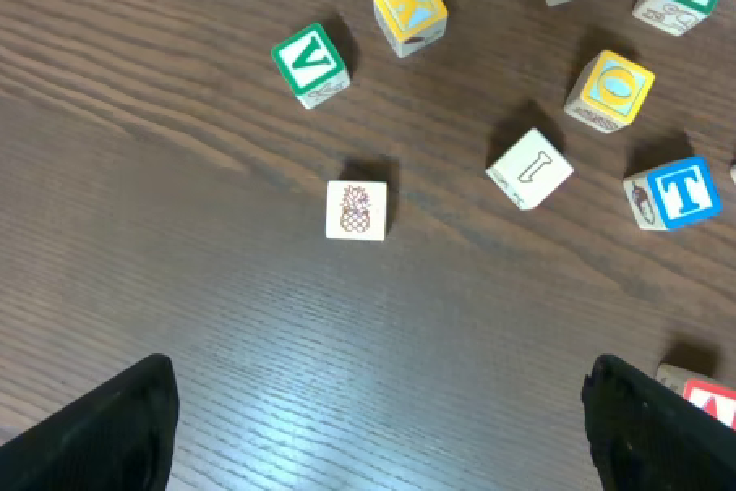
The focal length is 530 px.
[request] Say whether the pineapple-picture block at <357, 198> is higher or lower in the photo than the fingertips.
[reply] higher
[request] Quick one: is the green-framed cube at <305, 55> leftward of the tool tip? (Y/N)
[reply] Y
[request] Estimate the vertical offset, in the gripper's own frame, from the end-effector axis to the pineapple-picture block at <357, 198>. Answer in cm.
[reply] down: 4.6 centimeters
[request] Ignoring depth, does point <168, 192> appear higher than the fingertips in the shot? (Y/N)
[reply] Y
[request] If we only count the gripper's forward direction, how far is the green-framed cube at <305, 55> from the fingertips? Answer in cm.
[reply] 20.9 centimeters
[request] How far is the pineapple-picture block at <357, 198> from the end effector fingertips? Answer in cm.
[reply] 17.8 centimeters
